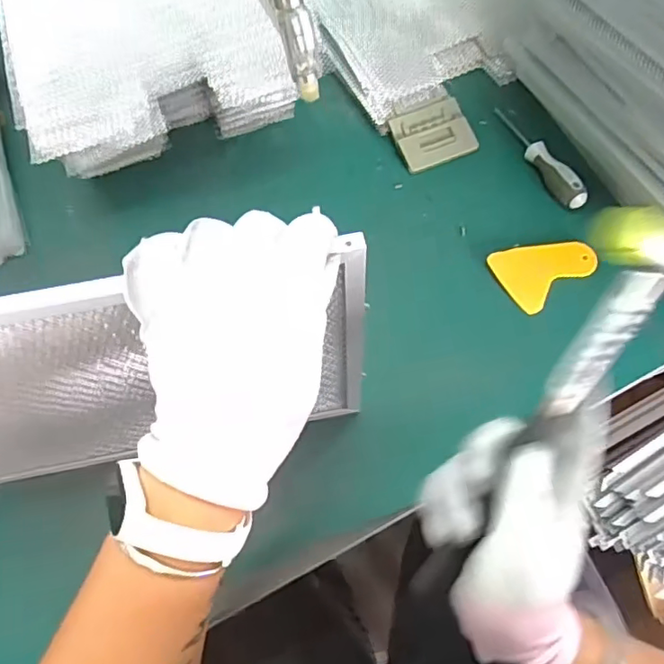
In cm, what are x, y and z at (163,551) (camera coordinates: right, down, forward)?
(-7.8, 10.2, 26.4)

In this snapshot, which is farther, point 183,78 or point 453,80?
point 453,80

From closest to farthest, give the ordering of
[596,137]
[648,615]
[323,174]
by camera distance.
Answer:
[596,137], [323,174], [648,615]

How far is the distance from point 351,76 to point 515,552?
1.768ft

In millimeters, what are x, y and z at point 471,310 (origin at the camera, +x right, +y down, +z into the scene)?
(141, -21, 572)

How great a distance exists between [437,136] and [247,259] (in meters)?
0.433

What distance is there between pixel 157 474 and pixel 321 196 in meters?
0.425

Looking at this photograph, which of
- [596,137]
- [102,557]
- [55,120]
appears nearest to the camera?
[102,557]

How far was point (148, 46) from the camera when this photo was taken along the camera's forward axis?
0.586m

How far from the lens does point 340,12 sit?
0.676m

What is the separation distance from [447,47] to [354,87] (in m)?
0.128

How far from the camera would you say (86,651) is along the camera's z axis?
27.7cm

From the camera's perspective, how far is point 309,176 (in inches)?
25.16

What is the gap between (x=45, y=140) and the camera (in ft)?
1.556

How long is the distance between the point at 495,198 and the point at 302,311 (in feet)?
1.331

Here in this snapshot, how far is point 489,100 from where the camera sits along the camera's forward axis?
0.667 metres

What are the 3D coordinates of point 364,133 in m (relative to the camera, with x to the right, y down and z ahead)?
(0.037, -0.226, 0.646)

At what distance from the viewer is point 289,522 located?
45.1 centimetres

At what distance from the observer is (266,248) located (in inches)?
10.57

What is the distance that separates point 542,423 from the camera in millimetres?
310

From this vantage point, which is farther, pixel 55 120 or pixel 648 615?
pixel 648 615

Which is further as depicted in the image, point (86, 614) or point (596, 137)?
point (596, 137)

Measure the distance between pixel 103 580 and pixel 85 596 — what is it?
0.017m
